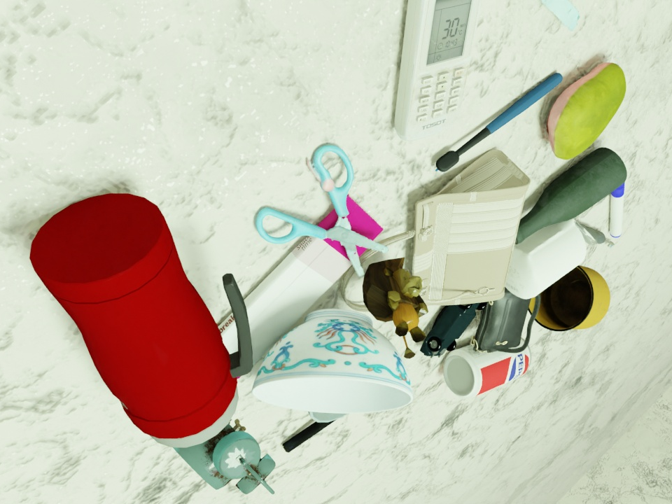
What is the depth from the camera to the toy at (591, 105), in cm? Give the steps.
Opposite edges: (619, 65), (552, 149)
Real span across the line of sight ~ 11.5 cm
Span in pixels = sqrt((619 - 552)**2 + (149 - 65)**2) = 107 px
Focal length ~ 640 px
Distance from the camera = focal length * real span / span in pixels = 640 * 11.5 / 107 = 68.8 cm
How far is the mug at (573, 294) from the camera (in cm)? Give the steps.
Opposite edges: (541, 298), (610, 298)
Real span across the line of sight ~ 10.2 cm
Span in pixels = 610 - 541 = 69 px
Distance from the camera = focal length * real span / span in pixels = 640 * 10.2 / 69 = 94.6 cm
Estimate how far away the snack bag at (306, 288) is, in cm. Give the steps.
Opposite edges: (366, 212), (230, 352)
Real span across the line of sight ~ 17.5 cm
Span in pixels = sqrt((366 - 230)**2 + (352 - 212)**2) = 195 px
Distance from the camera = focal length * real span / span in pixels = 640 * 17.5 / 195 = 57.4 cm
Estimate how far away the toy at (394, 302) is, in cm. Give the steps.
Opposite edges: (369, 265), (425, 336)
Real span across the line of sight ~ 8.4 cm
Span in pixels = sqrt((425 - 369)**2 + (336 - 265)**2) = 90 px
Distance from the camera = focal length * real span / span in pixels = 640 * 8.4 / 90 = 59.7 cm
